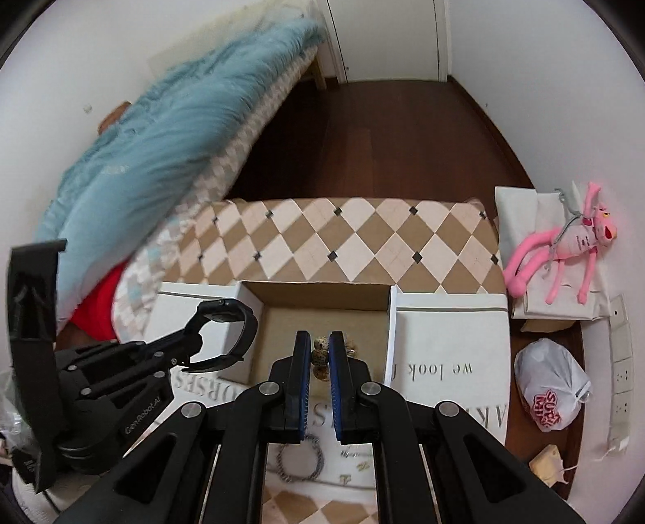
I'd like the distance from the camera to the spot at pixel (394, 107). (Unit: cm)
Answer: 136.8
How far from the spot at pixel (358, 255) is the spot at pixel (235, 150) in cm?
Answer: 50.2
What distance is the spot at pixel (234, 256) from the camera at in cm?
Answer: 39.9
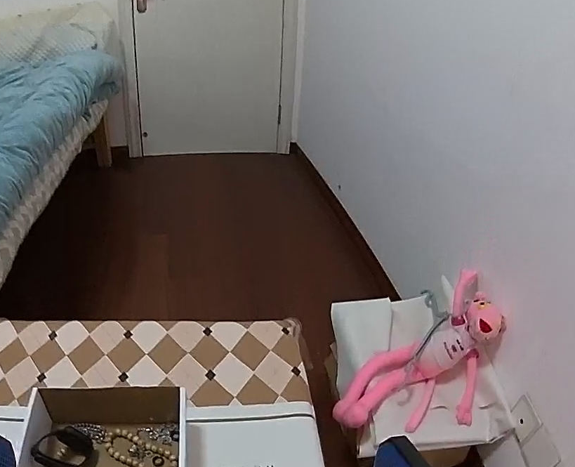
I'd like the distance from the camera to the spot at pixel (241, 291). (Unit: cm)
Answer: 143.3
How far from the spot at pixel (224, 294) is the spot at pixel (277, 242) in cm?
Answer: 39.2
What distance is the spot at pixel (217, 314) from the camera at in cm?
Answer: 131.8
